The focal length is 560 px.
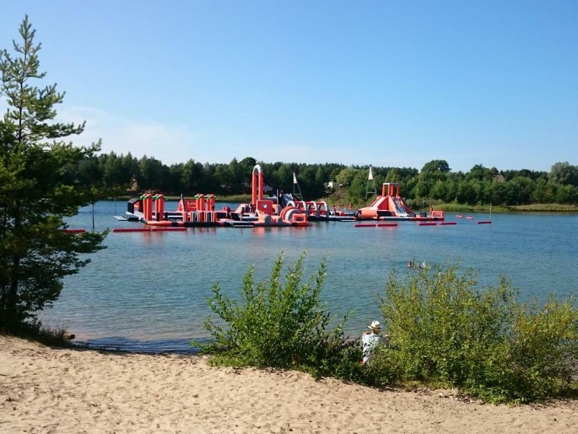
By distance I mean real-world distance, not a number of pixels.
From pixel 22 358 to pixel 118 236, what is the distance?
3117 cm

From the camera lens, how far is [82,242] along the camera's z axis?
1076 centimetres

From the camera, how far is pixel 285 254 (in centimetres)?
3224

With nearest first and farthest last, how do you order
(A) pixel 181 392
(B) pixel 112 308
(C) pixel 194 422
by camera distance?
1. (C) pixel 194 422
2. (A) pixel 181 392
3. (B) pixel 112 308

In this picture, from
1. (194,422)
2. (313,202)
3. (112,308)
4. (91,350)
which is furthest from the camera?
(313,202)

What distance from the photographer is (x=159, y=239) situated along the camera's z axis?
3781cm

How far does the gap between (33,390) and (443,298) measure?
19.5ft

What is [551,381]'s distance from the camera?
26.7ft

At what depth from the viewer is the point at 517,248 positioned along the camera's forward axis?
36337mm

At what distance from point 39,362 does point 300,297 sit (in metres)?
4.04

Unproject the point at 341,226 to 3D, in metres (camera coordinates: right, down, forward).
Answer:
(5.13, 0.91, 54.16)

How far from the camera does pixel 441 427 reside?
22.3 feet

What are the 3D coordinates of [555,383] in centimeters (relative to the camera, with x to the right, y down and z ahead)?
(401, 251, 824)

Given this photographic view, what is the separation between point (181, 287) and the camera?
19.2m

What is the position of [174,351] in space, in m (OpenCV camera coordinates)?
(-2.30, 2.69, 11.38)

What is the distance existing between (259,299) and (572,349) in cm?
488

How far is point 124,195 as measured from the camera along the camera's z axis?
40.8 feet

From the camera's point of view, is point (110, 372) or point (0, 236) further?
point (0, 236)

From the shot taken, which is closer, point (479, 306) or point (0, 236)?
point (479, 306)

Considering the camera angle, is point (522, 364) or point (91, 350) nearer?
point (522, 364)

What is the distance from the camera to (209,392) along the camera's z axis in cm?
763

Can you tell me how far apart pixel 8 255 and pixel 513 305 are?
8.67 metres

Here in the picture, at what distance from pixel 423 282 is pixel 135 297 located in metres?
10.6
